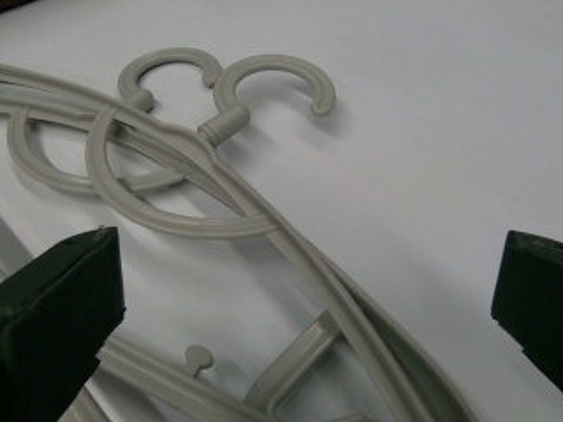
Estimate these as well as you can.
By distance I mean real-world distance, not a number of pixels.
Measured point to point, point [528, 53] and point [248, 118] are 201 mm apart.
The camera sees point [248, 118] at a depth of 206 mm.
The distance from the camera to point [134, 222] is 162 mm.
From the lens, point [85, 64] is about 260 mm away.
The actual distance between point [338, 23] and point [416, 113] is close to 111 mm.
The camera sees point [384, 99] at a depth of 234 mm.
Point [338, 23] has a depth from the camera of 289 mm.
Measured from the camera, point [528, 53] sits behind point [416, 113] by 37 mm.
